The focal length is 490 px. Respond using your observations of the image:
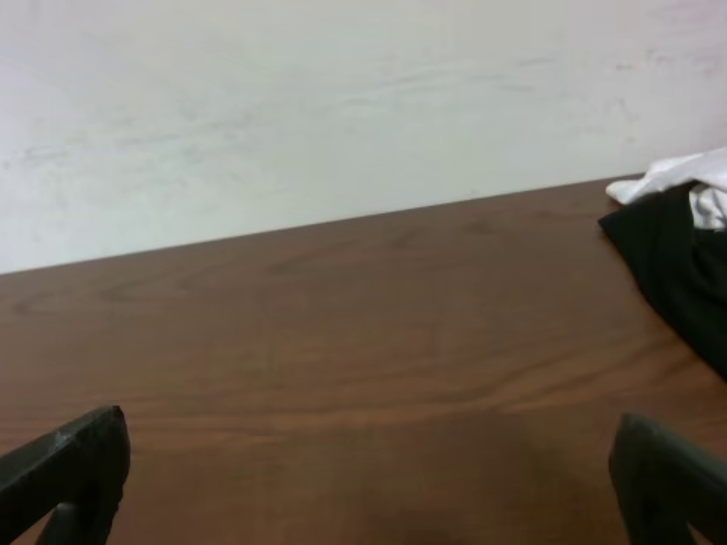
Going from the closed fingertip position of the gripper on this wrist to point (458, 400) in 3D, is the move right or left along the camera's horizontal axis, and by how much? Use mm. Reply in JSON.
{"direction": "right", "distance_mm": 62}

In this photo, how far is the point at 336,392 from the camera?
1.155ft

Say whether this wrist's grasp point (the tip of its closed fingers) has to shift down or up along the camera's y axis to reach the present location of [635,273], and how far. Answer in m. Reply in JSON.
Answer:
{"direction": "up", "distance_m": 0.034}

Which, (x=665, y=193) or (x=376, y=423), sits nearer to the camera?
(x=376, y=423)

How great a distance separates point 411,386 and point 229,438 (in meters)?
0.128

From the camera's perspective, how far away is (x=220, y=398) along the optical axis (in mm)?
367

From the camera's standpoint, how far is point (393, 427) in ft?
1.036

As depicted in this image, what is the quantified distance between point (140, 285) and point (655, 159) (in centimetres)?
60.1

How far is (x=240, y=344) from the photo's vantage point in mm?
422

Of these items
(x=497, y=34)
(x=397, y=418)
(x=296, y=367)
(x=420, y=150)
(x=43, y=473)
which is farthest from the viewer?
(x=420, y=150)

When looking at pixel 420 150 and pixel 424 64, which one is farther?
pixel 420 150

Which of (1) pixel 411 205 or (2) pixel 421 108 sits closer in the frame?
(2) pixel 421 108

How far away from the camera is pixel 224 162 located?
56.8 centimetres

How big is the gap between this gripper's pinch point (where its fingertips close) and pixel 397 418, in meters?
0.236

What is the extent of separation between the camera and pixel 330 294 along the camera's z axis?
1.533ft

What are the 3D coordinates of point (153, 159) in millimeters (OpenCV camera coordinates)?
(-242, -130, 568)

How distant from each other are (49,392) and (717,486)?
1.530 ft

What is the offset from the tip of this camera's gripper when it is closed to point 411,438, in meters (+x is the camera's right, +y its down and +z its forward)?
(0.029, 0.069, 0.211)

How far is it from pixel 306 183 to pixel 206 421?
12.36 inches

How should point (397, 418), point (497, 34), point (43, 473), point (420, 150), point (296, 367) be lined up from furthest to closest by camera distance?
point (420, 150) → point (497, 34) → point (296, 367) → point (397, 418) → point (43, 473)

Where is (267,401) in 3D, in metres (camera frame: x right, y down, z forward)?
(-0.069, 0.094, 0.357)

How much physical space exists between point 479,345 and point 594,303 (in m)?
0.104

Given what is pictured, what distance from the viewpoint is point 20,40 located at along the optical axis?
19.98 inches

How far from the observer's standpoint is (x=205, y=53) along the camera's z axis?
509 mm

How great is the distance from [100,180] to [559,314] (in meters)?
0.526

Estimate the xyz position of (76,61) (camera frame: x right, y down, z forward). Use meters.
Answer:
(-0.302, -0.223, 0.516)

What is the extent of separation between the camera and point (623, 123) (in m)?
0.534
